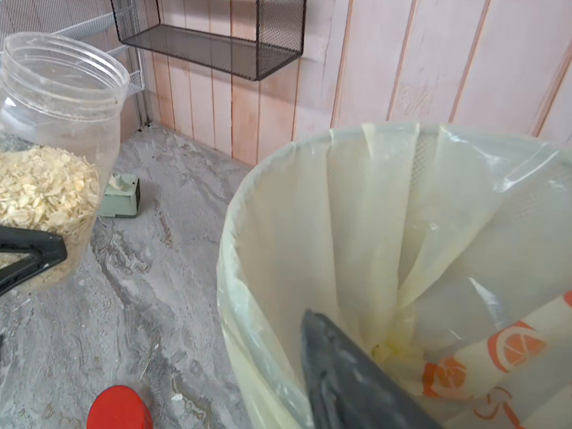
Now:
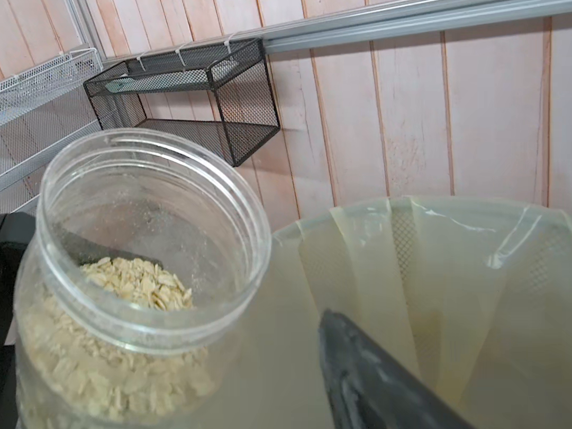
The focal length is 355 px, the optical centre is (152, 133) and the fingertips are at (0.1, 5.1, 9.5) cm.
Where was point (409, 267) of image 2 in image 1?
[417, 183]
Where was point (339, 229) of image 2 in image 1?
[367, 142]
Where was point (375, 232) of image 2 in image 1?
[400, 149]
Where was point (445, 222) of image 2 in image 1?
[466, 148]
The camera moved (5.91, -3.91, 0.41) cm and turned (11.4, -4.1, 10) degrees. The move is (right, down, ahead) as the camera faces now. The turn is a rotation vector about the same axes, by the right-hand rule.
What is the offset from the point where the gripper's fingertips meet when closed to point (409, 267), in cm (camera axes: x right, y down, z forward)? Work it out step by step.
Same point in image 1: (417, 183)
Lens distortion: small
Corrected for the turn = (417, 183) rotated by (-11.4, 4.1, -10) degrees = (482, 208)
Shift in x = 482 - 409 = 73 px
Pixels from centre = 482 - 152 = 330 px
Depth = (focal length * move right - pixels from centre * move ahead) / shift = (355 * 5.91 - 330 * 0.41) / 73 = (2098.05 - 135.3) / 73 = 1962.75 / 73 = 26.9 cm
Right of the camera: about 19.6 cm
Down from the camera: about 9.5 cm
From the fingertips = (right, down, depth) - fingertips = (19.6, 9.5, 26.9) - (0.1, 5.1, 9.5) = (19.5, 4.4, 17.4) cm
Between the fingers? no
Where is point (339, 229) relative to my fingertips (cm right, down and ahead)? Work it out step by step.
Same point in image 1: (367, 142)
Lens distortion: small
Corrected for the turn = (367, 142) rotated by (-11.4, 4.1, -10) degrees = (411, 173)
Shift in x = 411 - 339 = 72 px
Pixels from centre = 411 - 152 = 259 px
Depth = (focal length * move right - pixels from centre * move ahead) / shift = (355 * 5.91 - 259 * 0.41) / 72 = (2098.05 - 106.19) / 72 = 1991.86 / 72 = 27.7 cm
Right of the camera: about 14.7 cm
Down from the camera: about 7.0 cm
From the fingertips = (right, down, depth) - fingertips = (14.7, 7.0, 27.7) - (0.1, 5.1, 9.5) = (14.6, 1.9, 18.2) cm
Between the fingers? no
